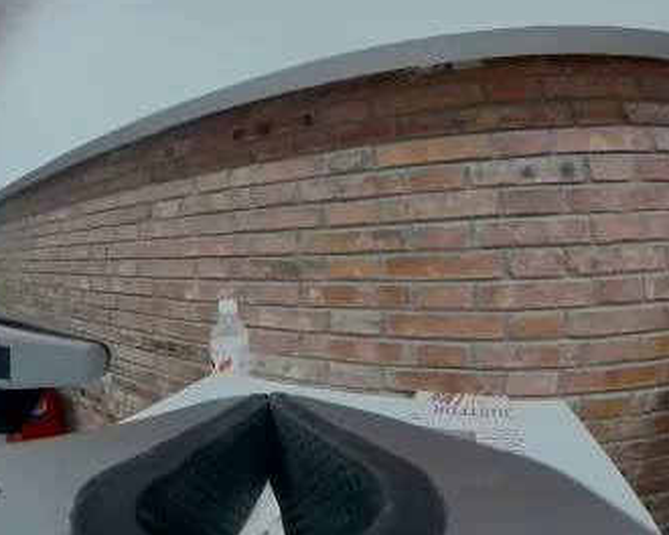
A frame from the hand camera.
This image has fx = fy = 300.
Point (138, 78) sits 633 millimeters from the camera.
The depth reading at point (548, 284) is 567 millimeters.
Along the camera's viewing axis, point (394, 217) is 637 millimeters out.
